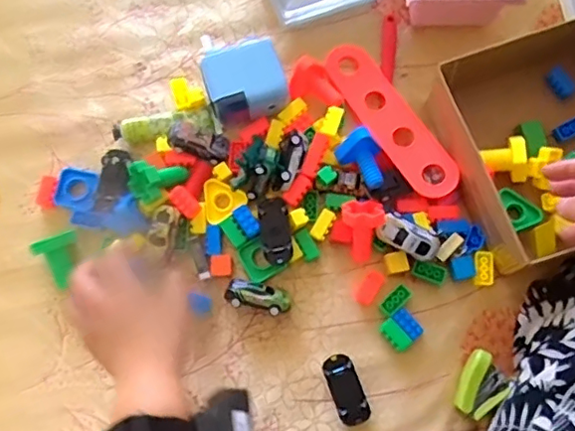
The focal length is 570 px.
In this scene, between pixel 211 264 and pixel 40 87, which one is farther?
pixel 40 87

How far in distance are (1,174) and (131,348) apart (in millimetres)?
283

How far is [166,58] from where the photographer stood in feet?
2.07

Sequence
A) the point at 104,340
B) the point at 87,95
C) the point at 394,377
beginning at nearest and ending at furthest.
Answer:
1. the point at 104,340
2. the point at 394,377
3. the point at 87,95

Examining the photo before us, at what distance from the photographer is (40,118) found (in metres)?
0.62

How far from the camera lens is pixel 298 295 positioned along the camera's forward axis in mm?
585

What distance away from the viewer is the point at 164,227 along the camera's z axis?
1.835ft

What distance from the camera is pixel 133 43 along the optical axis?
2.093ft

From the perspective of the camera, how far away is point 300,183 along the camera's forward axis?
581 mm

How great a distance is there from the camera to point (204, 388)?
573mm

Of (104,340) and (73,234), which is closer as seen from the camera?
(104,340)

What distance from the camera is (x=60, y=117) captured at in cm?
62.6

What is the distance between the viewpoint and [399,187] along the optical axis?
0.59 m

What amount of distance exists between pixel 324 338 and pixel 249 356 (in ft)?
0.26

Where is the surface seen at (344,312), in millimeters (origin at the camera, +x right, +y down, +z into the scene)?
(58, 98, 579)

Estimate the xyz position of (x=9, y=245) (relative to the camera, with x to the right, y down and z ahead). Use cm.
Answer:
(-29.0, 3.2, 60.0)

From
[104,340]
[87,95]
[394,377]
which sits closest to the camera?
[104,340]

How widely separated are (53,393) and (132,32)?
0.39m

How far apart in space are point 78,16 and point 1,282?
30.7 centimetres

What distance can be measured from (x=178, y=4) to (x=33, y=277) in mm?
342

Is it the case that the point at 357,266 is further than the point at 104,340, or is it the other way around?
the point at 357,266

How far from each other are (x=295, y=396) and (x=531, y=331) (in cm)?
23.6

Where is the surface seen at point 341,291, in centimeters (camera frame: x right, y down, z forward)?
(5.5, 7.7, 58.1)
